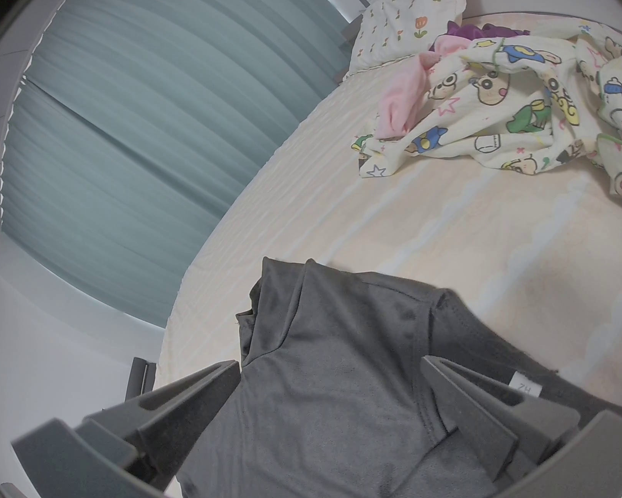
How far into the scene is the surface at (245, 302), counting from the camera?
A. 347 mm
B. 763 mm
A
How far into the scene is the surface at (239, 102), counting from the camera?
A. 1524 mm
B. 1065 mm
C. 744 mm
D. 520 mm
B
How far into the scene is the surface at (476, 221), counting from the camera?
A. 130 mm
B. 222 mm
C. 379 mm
A
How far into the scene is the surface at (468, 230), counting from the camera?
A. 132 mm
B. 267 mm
A
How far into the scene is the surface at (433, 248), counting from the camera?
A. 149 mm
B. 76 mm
A
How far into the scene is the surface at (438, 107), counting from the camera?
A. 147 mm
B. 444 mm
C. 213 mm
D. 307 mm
A
